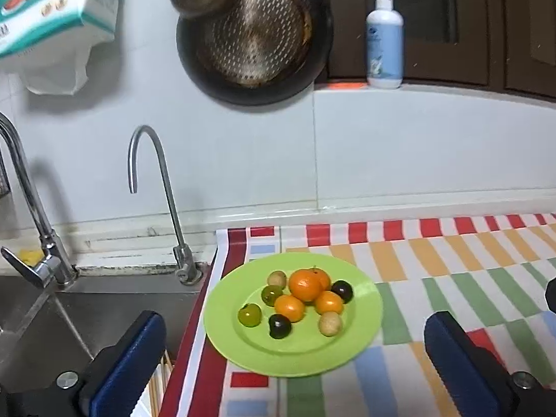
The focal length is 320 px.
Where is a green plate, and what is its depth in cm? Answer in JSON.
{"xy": [305, 351], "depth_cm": 33.2}
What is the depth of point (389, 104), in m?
0.47
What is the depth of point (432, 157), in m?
0.52
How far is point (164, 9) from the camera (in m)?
0.38
